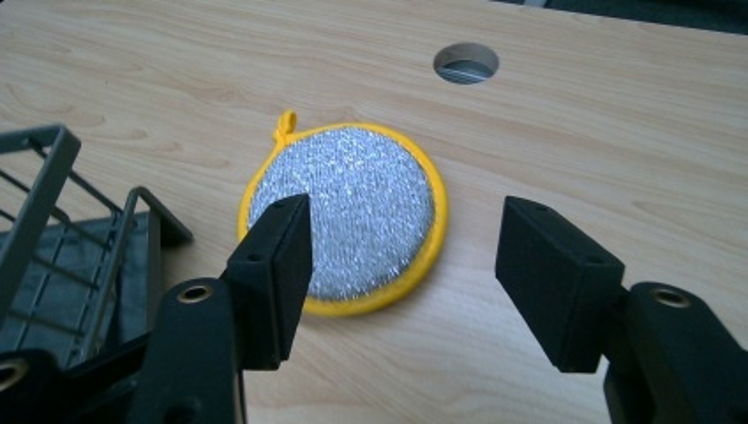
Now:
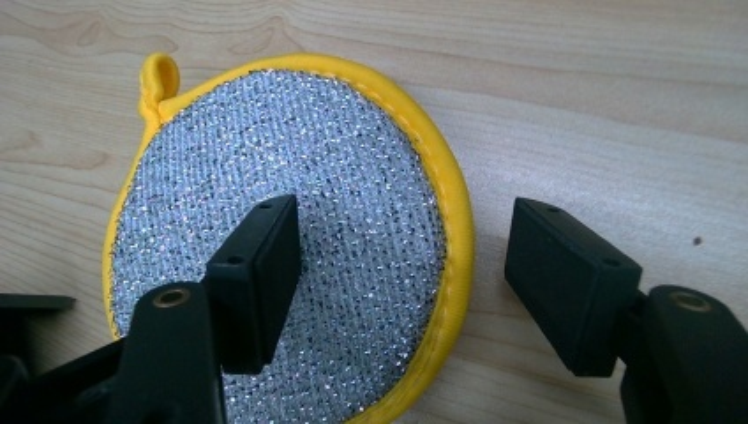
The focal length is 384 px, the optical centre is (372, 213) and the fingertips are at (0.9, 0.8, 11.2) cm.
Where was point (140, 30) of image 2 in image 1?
[260, 99]
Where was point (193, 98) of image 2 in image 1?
[308, 134]
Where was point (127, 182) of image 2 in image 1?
[258, 175]
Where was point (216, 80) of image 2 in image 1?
[322, 127]
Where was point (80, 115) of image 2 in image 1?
[212, 138]
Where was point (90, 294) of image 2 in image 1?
[205, 237]
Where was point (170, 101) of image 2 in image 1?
[292, 134]
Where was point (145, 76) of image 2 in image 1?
[283, 119]
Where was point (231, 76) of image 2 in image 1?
[332, 127]
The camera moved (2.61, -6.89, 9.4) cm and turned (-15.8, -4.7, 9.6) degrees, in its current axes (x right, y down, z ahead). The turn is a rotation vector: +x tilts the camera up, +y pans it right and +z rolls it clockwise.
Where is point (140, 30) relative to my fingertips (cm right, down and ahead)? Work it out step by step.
In image 1: (260, 99)
Lens distortion: small
Corrected for the turn = (260, 99) rotated by (15.8, 4.7, -9.6) degrees = (253, -4)
Disparity in x = 253 - 140 = 113 px
Pixels from centre = 253 - 372 = -119 px
Depth = (focal length × move right - pixels from centre × move ahead) / disparity = (384 × 2.61 - (-119) × 9.4) / 113 = (1002.24 - (-1118.6)) / 113 = 2120.84 / 113 = 18.8 cm
Right of the camera = (x - centre x) × depth / focal length = (140 - 372) × 18.8 / 384 = -11.4 cm
Down from the camera = (y - centre y) × depth / focal length = (30 - 213) × 18.8 / 384 = -9.0 cm
Offset = (right, down, depth) - fingertips = (-11.4, -9.0, 18.8) - (0.9, 0.8, 11.2) = (-12.3, -9.8, 7.6) cm
Is that point where the fingertips would close? no
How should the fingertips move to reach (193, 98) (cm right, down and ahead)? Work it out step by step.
In image 1: (308, 134)
Lens distortion: small
Corrected for the turn = (308, 134) rotated by (15.8, 4.7, -9.6) degrees = (313, 27)
Disparity in x = 313 - 193 = 120 px
Pixels from centre = 313 - 372 = -59 px
Depth = (focal length × move right - pixels from centre × move ahead) / disparity = (384 × 2.61 - (-59) × 9.4) / 120 = (1002.24 - (-554.6)) / 120 = 1556.84 / 120 = 13.0 cm
Right of the camera = (x - centre x) × depth / focal length = (193 - 372) × 13.0 / 384 = -6.1 cm
Down from the camera = (y - centre y) × depth / focal length = (98 - 213) × 13.0 / 384 = -3.9 cm
Offset = (right, down, depth) - fingertips = (-6.1, -3.9, 13.0) - (0.9, 0.8, 11.2) = (-7.0, -4.7, 1.8) cm
Is that point where the fingertips would close? no
